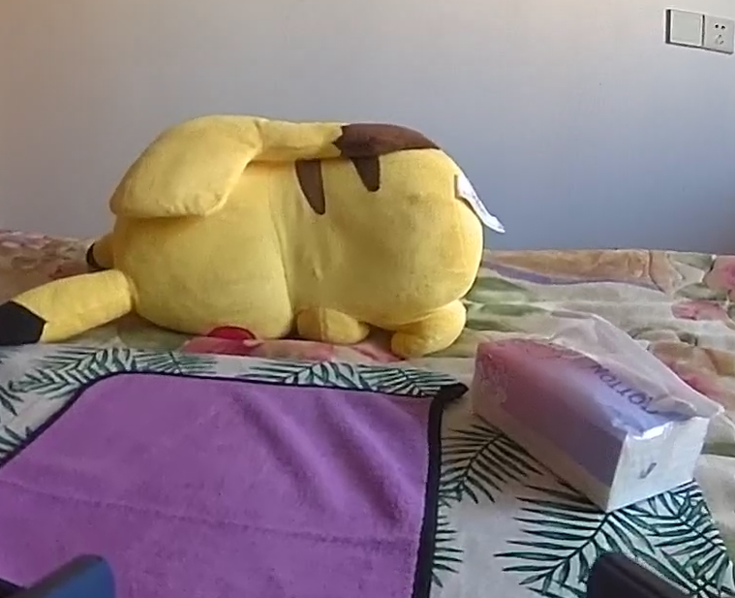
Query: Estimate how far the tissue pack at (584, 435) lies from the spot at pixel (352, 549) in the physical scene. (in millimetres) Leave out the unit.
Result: 154
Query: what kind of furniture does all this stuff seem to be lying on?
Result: a bed
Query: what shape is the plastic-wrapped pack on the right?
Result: a rectangular block
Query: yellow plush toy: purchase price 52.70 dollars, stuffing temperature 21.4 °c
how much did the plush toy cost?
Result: 52.70 dollars
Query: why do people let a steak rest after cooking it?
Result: resting helps the meat hold on to its juices when you cut it.
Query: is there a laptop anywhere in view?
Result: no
